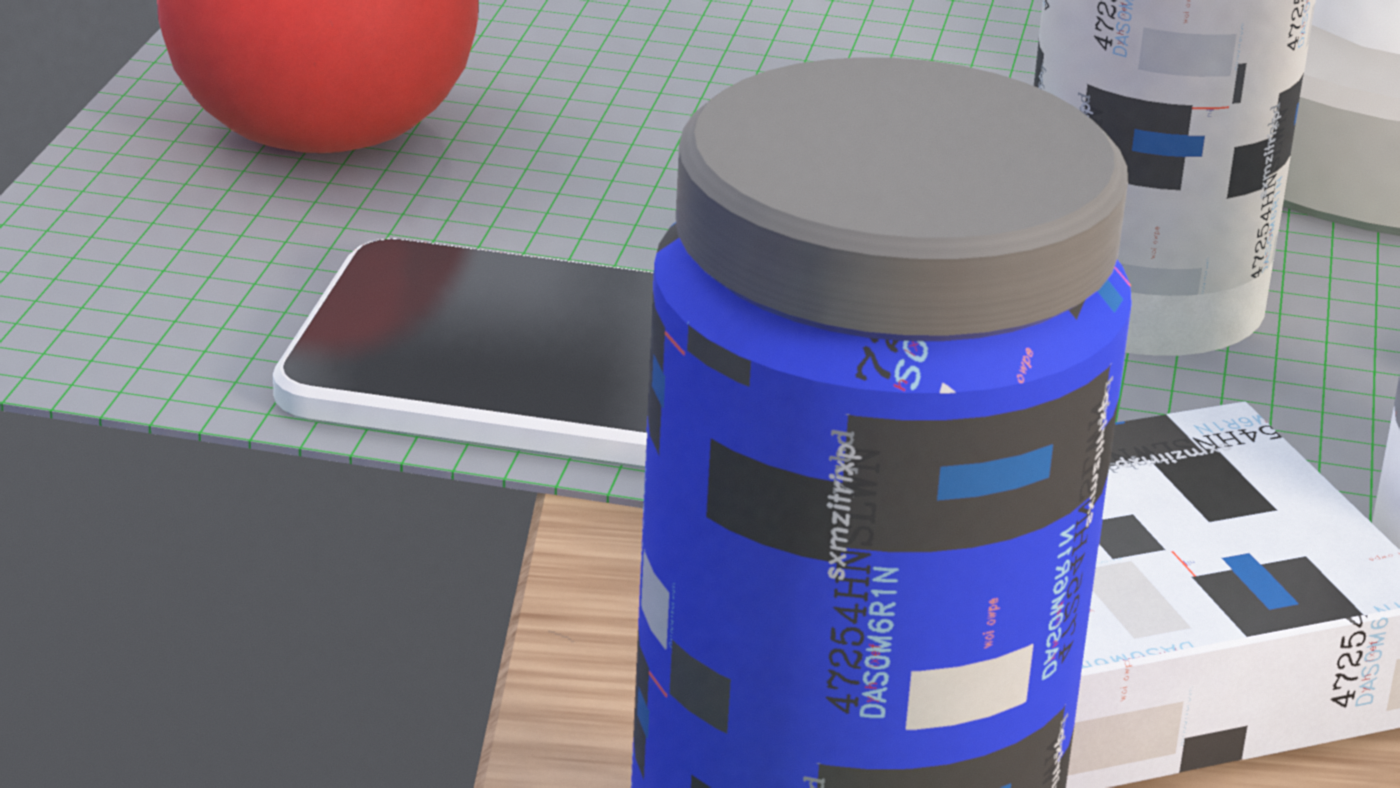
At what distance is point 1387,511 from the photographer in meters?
0.561

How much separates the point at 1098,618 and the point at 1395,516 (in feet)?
0.241

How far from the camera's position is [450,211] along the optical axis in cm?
70.3

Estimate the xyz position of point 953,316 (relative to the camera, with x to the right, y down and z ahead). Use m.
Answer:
(0.032, -0.010, 0.382)

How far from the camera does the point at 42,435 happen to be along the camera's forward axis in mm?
2078

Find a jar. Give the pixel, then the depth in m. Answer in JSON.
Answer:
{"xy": [877, 432], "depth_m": 0.387}

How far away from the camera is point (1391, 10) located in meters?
0.718

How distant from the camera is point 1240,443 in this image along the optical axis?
573mm

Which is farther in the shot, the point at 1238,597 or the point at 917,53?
the point at 917,53

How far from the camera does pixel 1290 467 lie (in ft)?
1.858

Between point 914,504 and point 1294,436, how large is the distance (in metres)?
0.257

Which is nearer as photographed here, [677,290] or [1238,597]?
[677,290]

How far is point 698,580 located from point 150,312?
273 mm

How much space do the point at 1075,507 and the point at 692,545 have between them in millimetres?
53

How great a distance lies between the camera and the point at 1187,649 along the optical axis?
1.680 ft

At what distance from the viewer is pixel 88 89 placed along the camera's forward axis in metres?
2.575

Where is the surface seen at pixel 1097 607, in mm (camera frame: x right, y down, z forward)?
(69, 37, 522)

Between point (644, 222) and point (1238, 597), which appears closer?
point (1238, 597)
